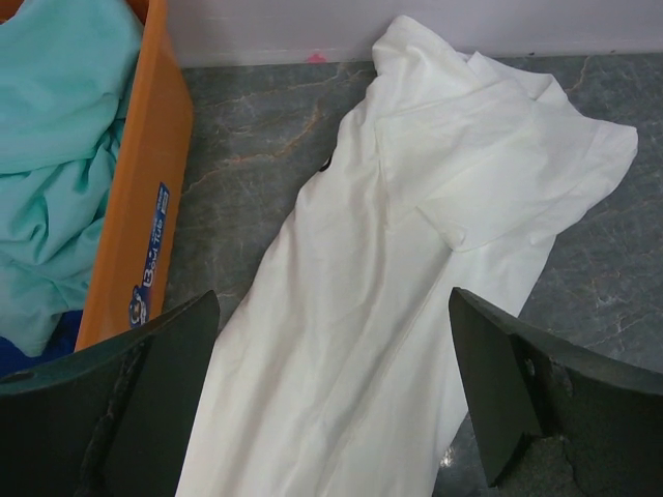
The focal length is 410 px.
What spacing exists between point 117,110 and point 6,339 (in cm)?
21.5

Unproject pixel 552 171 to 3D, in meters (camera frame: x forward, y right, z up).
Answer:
(0.444, 0.237, 0.087)

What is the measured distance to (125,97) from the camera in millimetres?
305

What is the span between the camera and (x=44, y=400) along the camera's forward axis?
62 millimetres

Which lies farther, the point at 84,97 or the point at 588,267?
the point at 588,267

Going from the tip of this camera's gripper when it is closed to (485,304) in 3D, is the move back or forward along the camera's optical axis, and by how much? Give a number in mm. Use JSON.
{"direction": "back", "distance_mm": 24}

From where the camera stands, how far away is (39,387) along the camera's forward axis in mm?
64

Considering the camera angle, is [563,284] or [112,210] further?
[563,284]

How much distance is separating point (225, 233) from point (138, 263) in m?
0.130

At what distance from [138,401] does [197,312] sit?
0.132ft

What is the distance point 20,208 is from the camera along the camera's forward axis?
0.280 meters

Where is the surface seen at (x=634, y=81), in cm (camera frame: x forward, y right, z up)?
(49.0, 36.2, 20.6)

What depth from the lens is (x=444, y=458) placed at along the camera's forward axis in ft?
1.246

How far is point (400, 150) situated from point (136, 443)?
40.6cm

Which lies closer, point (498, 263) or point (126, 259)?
point (126, 259)

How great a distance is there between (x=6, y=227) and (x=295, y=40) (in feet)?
1.097

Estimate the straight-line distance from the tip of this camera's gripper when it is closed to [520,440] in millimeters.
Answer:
76

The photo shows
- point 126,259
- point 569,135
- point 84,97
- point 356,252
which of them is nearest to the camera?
point 126,259

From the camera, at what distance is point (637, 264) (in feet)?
1.431

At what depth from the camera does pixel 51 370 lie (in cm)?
8.0

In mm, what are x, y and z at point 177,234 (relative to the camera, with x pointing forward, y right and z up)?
(409, -161, 16)

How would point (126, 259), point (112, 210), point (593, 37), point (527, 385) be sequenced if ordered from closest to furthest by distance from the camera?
point (527, 385) < point (112, 210) < point (126, 259) < point (593, 37)

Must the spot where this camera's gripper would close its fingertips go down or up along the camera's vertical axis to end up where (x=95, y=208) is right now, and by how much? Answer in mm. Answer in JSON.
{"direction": "up", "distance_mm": 48}

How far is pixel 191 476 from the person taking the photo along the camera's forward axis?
0.363m

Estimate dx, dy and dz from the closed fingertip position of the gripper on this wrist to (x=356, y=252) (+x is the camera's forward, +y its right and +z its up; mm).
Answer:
(270, 22, 16)

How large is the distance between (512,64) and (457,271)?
0.267 m

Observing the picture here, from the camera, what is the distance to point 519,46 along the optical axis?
1.598 ft
